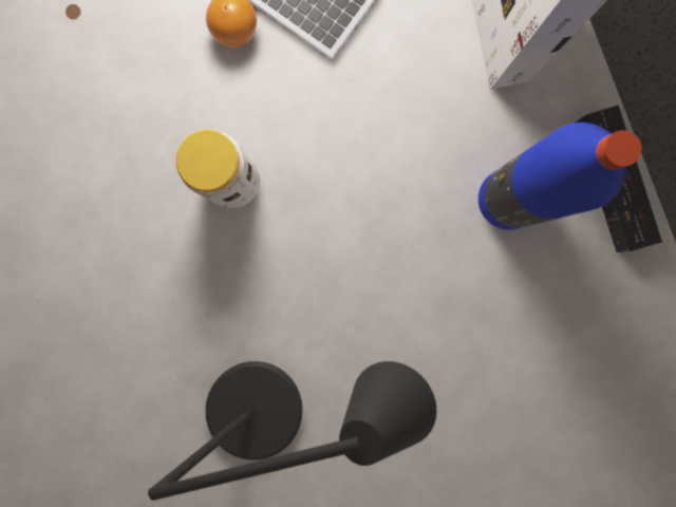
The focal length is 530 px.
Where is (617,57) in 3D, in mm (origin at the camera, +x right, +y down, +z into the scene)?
(826, -579, 1555)

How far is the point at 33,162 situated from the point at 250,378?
0.445 metres

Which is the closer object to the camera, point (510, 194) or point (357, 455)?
point (357, 455)

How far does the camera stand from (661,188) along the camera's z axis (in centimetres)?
154.0

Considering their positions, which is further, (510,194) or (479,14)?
(479,14)

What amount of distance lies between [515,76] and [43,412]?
812 millimetres

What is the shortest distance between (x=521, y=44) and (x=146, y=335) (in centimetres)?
62.3

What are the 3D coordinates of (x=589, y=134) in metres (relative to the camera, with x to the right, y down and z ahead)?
(0.230, -0.108, 0.480)

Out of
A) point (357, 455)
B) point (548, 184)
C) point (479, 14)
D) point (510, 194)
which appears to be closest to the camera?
point (357, 455)

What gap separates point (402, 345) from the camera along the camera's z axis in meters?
0.745

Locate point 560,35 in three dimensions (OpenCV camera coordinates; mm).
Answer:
(253, -248, 598)

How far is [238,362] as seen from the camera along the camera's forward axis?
0.748 metres

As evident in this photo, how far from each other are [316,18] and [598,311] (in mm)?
575

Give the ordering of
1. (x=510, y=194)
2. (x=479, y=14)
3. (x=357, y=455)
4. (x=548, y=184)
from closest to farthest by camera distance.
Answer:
(x=357, y=455) → (x=548, y=184) → (x=510, y=194) → (x=479, y=14)

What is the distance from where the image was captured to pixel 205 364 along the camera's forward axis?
0.749 meters

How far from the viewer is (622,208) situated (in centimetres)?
70.7

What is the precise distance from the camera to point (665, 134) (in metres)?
1.545

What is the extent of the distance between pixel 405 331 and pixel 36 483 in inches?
22.31

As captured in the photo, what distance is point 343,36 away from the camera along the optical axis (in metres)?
0.747

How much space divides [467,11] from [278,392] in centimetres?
60.6

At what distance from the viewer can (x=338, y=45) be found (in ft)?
2.451

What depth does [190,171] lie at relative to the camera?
2.010 feet
